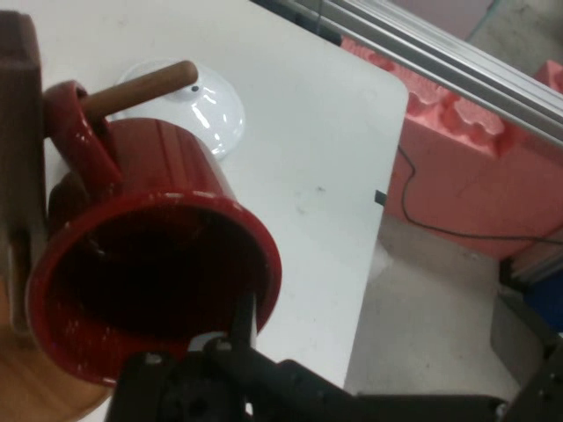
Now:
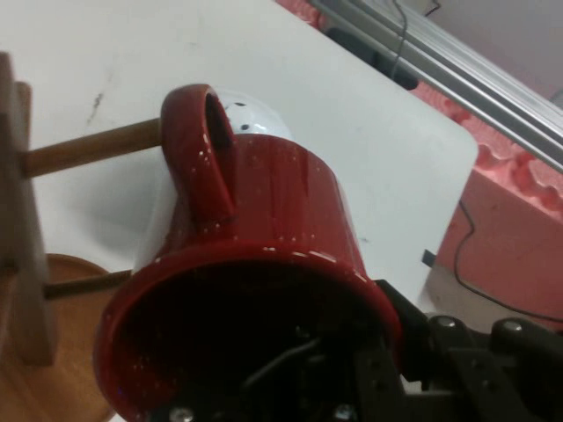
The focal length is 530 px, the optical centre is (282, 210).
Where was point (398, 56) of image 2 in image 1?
[319, 16]
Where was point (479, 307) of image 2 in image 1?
[428, 246]
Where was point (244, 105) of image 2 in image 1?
hidden
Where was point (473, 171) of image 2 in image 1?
[406, 119]
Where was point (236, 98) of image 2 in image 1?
hidden
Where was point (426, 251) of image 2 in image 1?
[377, 192]
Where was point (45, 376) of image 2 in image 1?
[41, 355]
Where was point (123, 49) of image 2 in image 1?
[54, 35]
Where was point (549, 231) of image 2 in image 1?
[480, 165]
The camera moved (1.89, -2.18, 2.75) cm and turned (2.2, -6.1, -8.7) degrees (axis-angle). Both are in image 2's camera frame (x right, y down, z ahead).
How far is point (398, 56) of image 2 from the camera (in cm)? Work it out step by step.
In image 1: (319, 16)
Lens distortion: small
Corrected for the turn = (319, 16) rotated by (-2.2, 6.1, 8.7) degrees = (403, 48)
Disparity in y = 48 - 56 = -8 px, too small to triangulate
Estimated depth: about 90.6 cm
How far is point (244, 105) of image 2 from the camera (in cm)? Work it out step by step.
In image 1: hidden, so can't triangulate
Estimated depth: about 41.3 cm
